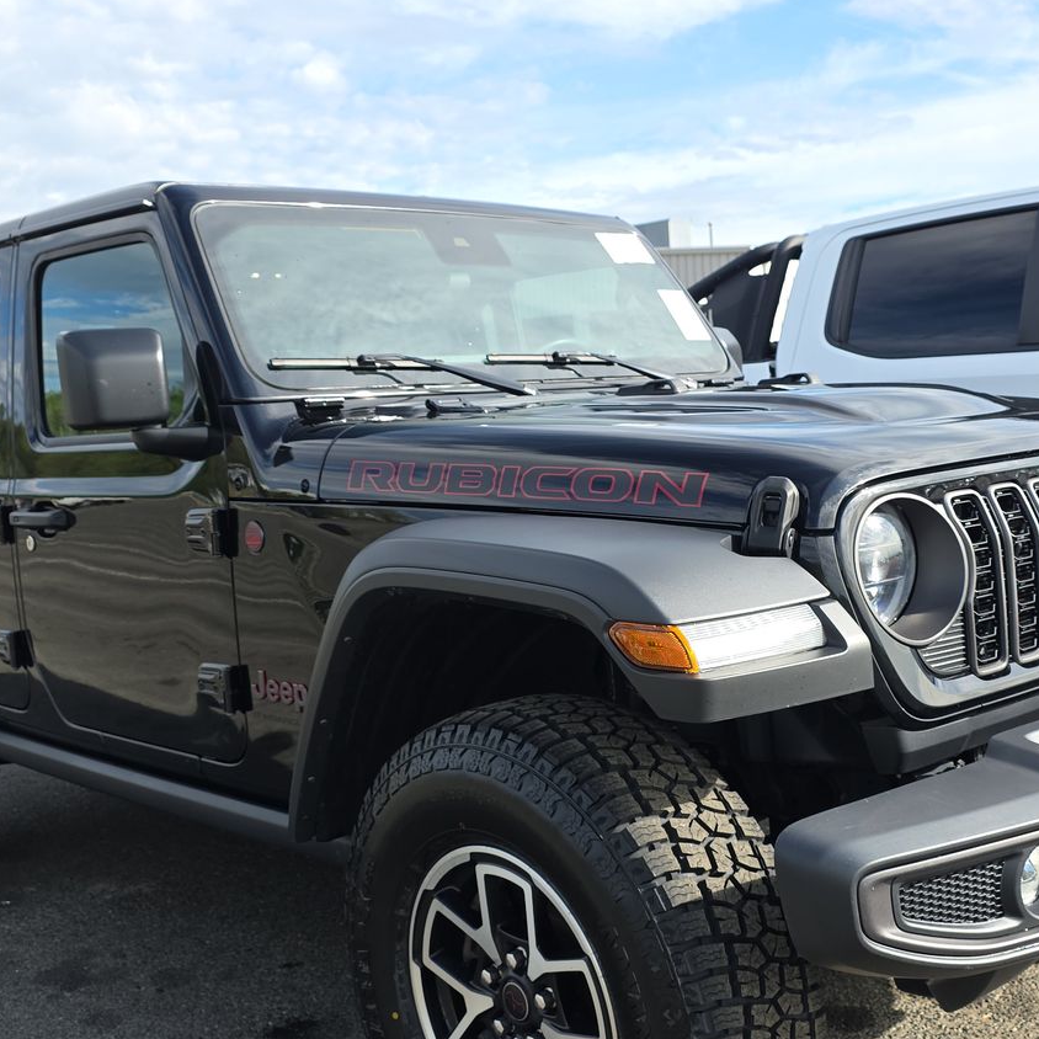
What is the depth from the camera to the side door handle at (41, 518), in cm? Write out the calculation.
Edges: (7, 521), (76, 521)
Actual size parallel to the image plane ≈ 15.9 cm
Size in the image = 76 - 7 = 69 px
Focal length ≈ 1310 px
Depth = focal length * actual size / size in the image = 1310 * 15.9 / 69 = 301.9 cm
